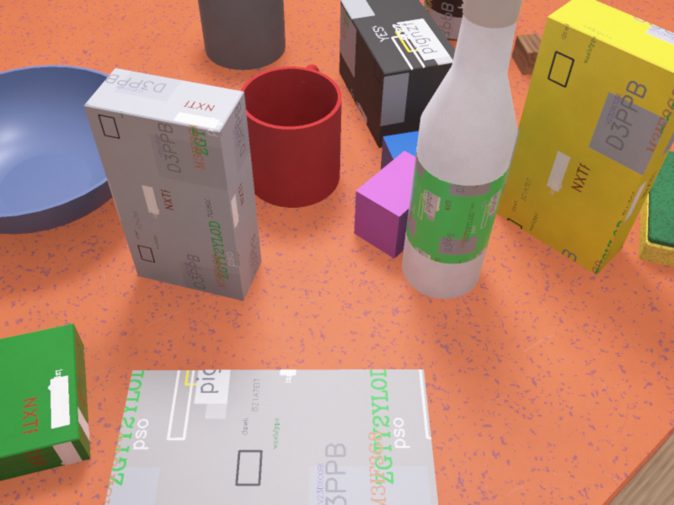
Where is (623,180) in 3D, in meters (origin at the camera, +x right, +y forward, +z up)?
(0.192, 0.470, 0.048)

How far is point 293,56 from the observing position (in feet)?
2.368

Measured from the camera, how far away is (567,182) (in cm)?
50.5

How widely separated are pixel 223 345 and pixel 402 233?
0.156 metres

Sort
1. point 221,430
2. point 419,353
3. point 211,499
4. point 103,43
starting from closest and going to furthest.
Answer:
point 211,499, point 221,430, point 419,353, point 103,43

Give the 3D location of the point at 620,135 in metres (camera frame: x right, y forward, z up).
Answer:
(0.183, 0.453, 0.075)

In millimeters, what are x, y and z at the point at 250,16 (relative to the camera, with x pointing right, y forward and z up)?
(-82, 663, 223)

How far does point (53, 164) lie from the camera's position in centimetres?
60.4

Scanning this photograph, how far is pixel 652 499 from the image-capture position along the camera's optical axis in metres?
1.212

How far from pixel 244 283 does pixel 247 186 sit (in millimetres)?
79

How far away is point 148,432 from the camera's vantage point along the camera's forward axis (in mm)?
433

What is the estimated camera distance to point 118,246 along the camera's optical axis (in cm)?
54.9

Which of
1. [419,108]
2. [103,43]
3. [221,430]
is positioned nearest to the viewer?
[221,430]

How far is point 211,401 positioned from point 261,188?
19.6 centimetres

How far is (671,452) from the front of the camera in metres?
1.269

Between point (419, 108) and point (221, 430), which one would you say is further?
point (419, 108)

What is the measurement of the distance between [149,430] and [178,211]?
139mm

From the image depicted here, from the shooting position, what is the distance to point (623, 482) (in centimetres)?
42.9

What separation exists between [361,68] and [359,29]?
0.110 ft

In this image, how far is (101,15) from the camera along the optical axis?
2.521 ft

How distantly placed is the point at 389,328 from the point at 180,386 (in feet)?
0.492

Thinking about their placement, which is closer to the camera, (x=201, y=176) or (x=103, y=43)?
(x=201, y=176)
